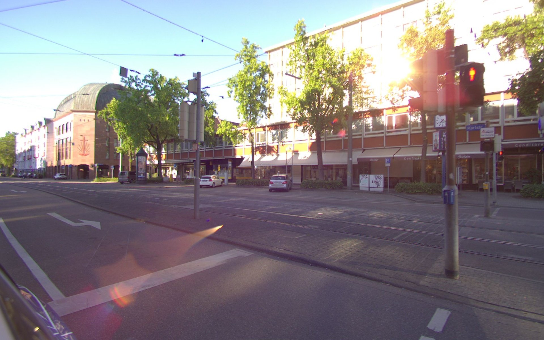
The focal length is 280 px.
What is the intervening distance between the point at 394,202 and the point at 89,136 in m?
72.1

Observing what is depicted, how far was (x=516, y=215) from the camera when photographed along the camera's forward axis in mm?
11594

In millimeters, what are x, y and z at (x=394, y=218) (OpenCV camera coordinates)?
(4195, 1601, 9324)

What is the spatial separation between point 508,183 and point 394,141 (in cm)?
933

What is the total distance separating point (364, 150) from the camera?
96.2ft

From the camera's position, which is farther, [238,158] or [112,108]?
[112,108]

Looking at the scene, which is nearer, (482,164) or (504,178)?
(482,164)

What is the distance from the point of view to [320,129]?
25.0 metres

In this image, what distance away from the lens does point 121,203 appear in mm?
14435

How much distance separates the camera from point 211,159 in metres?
45.9

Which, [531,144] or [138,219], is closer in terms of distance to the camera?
[138,219]

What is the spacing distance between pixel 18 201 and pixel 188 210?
38.0ft

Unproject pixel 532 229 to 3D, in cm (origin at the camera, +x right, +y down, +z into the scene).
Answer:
(709, 157, 758)

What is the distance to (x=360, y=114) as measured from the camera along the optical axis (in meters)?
29.4

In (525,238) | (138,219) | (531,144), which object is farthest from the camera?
(531,144)

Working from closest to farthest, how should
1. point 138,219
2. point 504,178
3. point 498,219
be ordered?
point 138,219 < point 498,219 < point 504,178

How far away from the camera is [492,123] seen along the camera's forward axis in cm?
2261

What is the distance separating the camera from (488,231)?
7.29 m

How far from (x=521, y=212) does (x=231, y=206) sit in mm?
13790

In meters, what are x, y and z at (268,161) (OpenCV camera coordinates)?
(0.09, -0.99, 37.85)

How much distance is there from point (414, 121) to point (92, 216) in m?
26.5

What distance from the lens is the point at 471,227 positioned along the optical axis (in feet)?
25.6

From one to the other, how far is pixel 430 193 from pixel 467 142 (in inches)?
276
